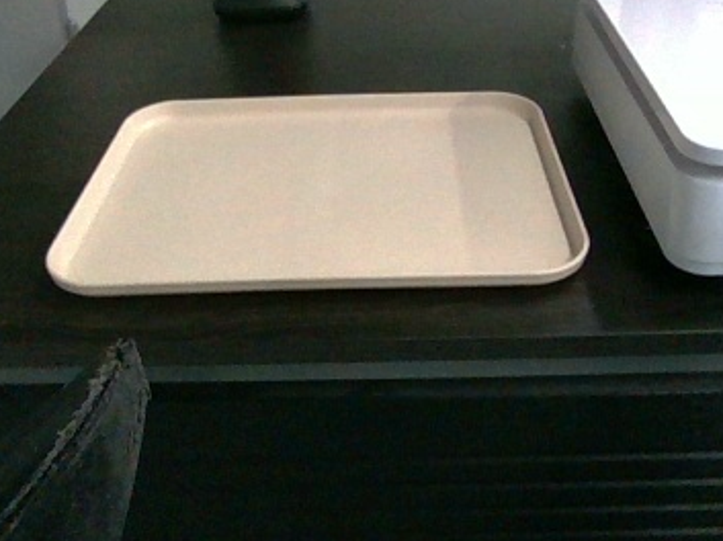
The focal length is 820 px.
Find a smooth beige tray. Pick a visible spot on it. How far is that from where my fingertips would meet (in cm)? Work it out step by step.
Where the fingertips would meet: at (468, 350), depth: about 10.0 cm
Smooth beige tray: at (322, 191), depth: about 52.5 cm
Forward = object depth - fingertip depth = 52.5 - 10.0 = 42.5 cm
Right of the fingertips: about -5.6 cm
Down from the fingertips: about -0.6 cm
Straight-line distance = sqrt(forward^2 + right^2 + down^2) = sqrt(42.5^2 + (-5.6)^2 + (-0.6)^2) = 42.9 cm
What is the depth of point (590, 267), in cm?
45.2
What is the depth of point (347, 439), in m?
0.438
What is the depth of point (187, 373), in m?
0.424
